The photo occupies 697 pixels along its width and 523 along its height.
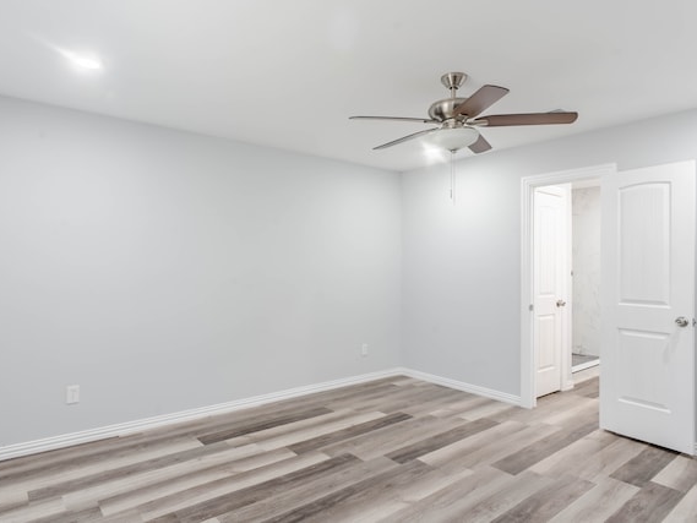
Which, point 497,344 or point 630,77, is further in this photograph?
point 497,344

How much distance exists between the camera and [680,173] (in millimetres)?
3282

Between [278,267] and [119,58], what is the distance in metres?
2.40

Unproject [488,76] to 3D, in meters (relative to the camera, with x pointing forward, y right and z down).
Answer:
(2.76, 0.86, -1.15)

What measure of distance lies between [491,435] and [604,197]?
7.07 feet

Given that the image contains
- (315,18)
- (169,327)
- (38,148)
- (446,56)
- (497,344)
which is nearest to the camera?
(315,18)

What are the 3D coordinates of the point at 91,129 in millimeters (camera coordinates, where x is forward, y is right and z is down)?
(3341, -1995, -1026)

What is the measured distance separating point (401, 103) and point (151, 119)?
6.59 ft

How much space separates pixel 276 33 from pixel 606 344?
343cm

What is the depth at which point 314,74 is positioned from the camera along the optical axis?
8.88ft

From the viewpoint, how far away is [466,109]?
251 cm

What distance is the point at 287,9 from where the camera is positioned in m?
2.02

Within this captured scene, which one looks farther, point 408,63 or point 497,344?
point 497,344

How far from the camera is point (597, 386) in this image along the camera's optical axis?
5.11 meters

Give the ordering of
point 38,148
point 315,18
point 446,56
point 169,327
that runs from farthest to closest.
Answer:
point 169,327 → point 38,148 → point 446,56 → point 315,18

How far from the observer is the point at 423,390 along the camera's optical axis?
482 centimetres

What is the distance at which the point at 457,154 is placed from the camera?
4637 millimetres

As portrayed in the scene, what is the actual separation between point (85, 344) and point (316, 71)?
2632 mm

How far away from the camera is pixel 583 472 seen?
2.95 meters

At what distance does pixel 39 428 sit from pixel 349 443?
2261 mm

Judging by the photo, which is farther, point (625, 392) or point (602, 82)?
point (625, 392)

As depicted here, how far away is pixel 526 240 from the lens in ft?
14.1

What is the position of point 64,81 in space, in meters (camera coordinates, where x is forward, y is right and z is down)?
(2.77, -1.83, -1.16)
